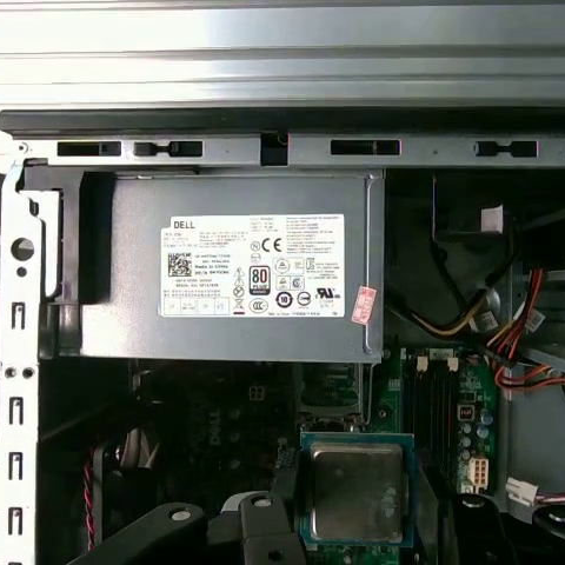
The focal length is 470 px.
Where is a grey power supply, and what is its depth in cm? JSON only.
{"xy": [232, 264], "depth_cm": 19.5}
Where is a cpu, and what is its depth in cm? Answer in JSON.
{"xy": [354, 486], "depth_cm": 15.2}
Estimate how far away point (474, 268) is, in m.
0.341
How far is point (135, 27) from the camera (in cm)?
35.8
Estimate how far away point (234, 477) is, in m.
0.336
